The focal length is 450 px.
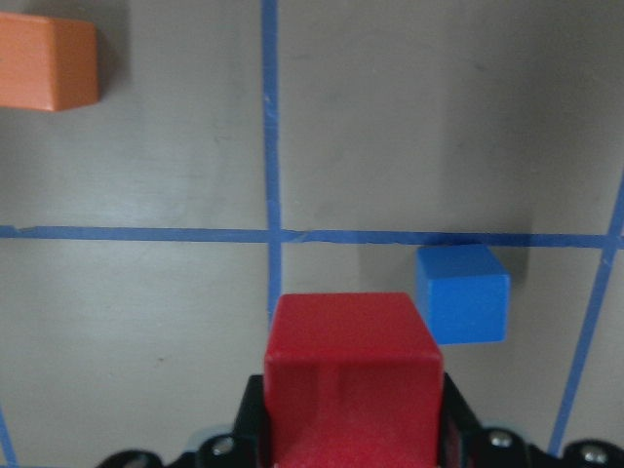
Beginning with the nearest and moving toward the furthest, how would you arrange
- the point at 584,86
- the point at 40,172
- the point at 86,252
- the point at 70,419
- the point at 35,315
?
the point at 584,86 → the point at 40,172 → the point at 86,252 → the point at 35,315 → the point at 70,419

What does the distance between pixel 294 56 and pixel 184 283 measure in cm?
17.9

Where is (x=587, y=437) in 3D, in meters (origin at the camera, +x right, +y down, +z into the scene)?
(0.229, 0.170, 0.377)

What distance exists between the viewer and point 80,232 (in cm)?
32.6

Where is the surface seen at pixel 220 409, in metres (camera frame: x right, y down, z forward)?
(-0.078, 0.148, 0.381)

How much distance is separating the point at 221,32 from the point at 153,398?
0.290m

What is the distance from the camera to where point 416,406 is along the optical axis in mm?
127

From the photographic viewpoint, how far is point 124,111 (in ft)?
0.965

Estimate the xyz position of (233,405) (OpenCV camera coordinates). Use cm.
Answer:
(-6.7, 14.3, 37.8)

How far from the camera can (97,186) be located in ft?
1.028

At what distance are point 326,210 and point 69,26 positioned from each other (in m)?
0.185

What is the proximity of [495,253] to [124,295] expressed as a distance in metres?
0.275

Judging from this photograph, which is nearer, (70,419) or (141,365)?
(141,365)

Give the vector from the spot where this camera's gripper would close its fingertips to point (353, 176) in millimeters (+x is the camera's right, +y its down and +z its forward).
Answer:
(15, -96, 144)

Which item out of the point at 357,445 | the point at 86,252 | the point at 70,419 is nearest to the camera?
the point at 357,445

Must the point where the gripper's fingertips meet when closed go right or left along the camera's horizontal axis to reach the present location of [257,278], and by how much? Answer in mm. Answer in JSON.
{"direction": "left", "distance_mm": 53}

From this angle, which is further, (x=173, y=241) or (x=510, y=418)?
(x=510, y=418)

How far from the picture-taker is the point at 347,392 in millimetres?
126

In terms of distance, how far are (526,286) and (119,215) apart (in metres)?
0.296

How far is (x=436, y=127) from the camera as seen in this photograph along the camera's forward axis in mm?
290

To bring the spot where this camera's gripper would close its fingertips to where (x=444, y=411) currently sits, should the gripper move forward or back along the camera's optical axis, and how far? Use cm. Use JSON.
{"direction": "back", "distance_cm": 2.9}

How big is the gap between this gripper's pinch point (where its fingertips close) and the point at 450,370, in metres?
0.225

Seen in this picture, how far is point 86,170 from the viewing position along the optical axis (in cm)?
30.9

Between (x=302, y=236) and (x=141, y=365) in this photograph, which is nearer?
(x=302, y=236)

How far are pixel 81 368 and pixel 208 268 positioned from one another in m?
0.146

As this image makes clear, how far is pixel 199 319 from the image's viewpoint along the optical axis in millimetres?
349

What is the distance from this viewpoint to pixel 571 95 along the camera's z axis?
11.01 inches
